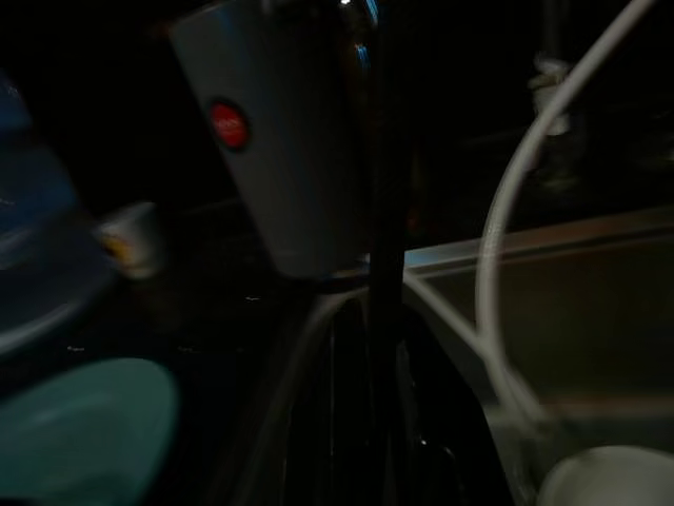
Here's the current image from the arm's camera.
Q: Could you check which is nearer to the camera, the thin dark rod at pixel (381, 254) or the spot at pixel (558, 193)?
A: thin dark rod at pixel (381, 254)
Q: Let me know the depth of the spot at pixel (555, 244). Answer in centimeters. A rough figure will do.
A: 38
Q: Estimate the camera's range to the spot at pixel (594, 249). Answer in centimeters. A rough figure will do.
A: 37
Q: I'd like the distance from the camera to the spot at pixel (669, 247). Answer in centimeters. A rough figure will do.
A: 35
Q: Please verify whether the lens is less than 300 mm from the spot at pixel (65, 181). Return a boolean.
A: False
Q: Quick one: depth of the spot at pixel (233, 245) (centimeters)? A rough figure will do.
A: 55
